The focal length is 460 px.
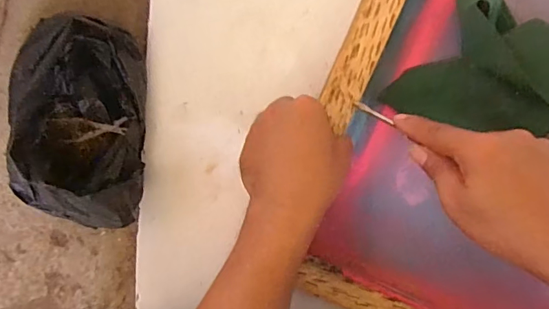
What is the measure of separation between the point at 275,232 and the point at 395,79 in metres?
0.231

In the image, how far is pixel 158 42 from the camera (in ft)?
1.572

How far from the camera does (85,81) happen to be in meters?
0.446

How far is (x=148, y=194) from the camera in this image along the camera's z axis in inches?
18.57

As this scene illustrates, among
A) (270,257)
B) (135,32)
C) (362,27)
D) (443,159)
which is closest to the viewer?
(270,257)

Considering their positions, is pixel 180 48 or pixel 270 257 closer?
pixel 270 257

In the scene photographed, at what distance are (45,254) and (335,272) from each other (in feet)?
1.065

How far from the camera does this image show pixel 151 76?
1.556 ft

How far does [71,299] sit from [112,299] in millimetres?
47

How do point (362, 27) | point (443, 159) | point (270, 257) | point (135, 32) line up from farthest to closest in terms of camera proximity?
point (135, 32) → point (362, 27) → point (443, 159) → point (270, 257)

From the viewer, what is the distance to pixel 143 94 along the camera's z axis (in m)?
0.471

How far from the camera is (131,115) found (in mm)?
467

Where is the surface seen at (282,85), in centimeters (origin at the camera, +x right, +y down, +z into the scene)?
(0.6, -7.2, 49.0)

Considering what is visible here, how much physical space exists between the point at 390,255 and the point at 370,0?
253 millimetres

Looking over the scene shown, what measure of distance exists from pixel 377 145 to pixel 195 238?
0.213 m

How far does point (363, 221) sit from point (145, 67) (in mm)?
278

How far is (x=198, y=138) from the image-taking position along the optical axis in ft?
1.582

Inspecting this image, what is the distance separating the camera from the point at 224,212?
48.4cm

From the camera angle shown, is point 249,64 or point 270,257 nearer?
point 270,257

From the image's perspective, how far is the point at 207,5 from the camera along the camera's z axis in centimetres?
48.6

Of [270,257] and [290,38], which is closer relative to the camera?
[270,257]

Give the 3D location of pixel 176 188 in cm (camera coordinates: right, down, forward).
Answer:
(-10.5, 3.6, 47.8)

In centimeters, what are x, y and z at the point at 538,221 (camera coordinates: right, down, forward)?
(17.1, 4.4, 32.8)
